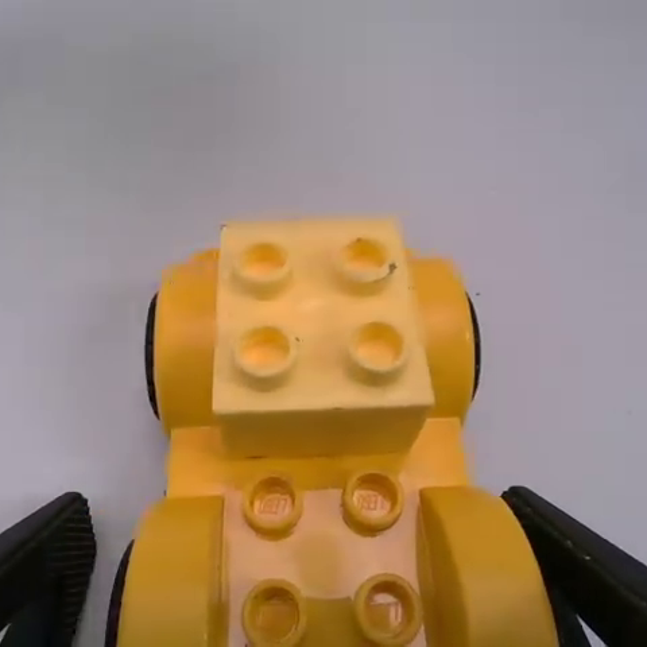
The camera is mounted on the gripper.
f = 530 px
A gripper closing on the yellow block at pixel (321, 357) needs an opening of about 3cm.
